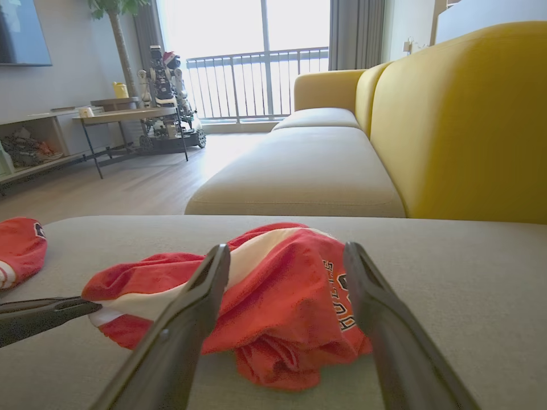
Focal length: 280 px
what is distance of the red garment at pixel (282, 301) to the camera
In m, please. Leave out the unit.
0.202
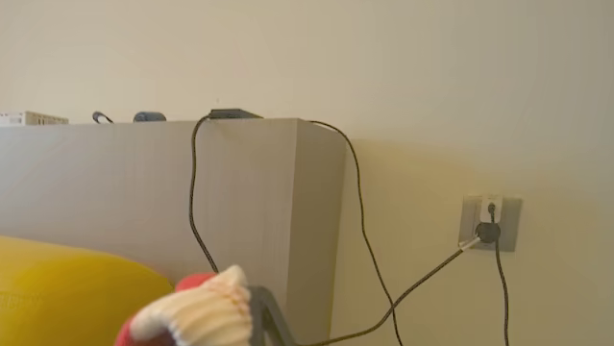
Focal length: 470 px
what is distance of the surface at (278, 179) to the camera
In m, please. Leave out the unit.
0.713
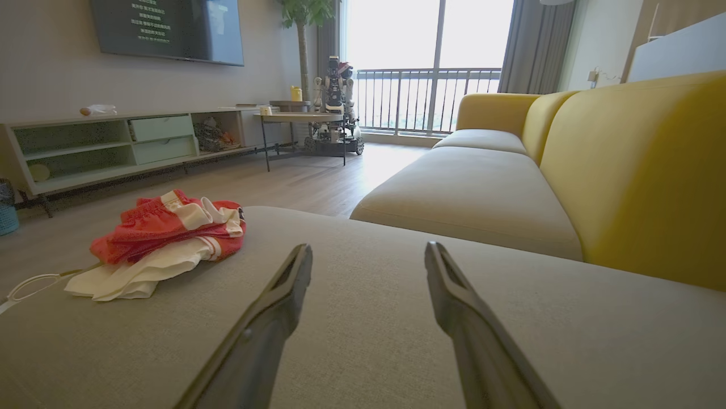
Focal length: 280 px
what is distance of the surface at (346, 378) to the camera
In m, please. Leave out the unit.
0.247
